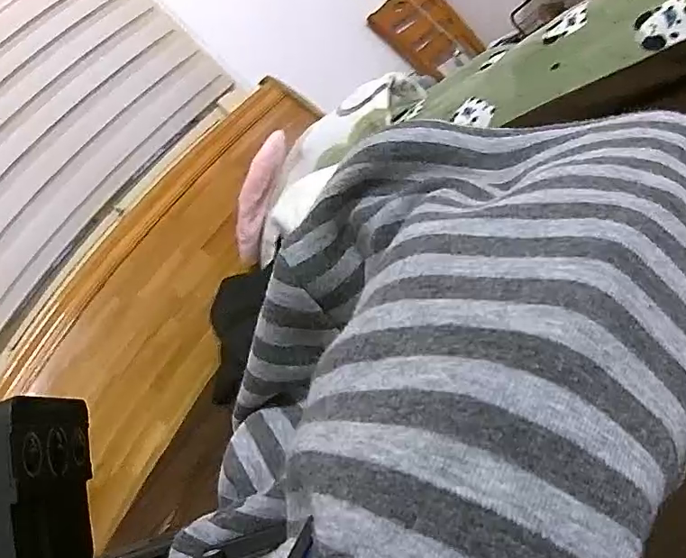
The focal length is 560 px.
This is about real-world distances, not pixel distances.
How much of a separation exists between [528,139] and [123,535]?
1.211m

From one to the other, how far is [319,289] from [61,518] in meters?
0.149

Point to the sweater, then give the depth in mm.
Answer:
[489,373], 103 mm

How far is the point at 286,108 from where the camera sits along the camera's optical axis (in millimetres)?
1760

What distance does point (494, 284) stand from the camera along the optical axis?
123mm

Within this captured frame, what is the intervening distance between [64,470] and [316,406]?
158 millimetres

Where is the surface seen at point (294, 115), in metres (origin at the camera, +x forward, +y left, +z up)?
(1.764, 0.173, 0.534)

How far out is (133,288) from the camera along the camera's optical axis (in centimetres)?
139.1

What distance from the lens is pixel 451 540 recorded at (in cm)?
8.5

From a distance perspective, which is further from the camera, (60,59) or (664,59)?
(60,59)

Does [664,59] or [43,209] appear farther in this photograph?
[43,209]

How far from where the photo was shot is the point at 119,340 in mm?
1333

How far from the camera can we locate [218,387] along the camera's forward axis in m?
1.148

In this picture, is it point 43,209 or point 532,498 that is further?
point 43,209

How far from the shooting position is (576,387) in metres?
0.097

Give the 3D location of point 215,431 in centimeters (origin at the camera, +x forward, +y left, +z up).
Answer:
(105.3, 25.9, -28.9)

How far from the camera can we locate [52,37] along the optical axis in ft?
4.754

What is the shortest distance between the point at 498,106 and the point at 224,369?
0.741m
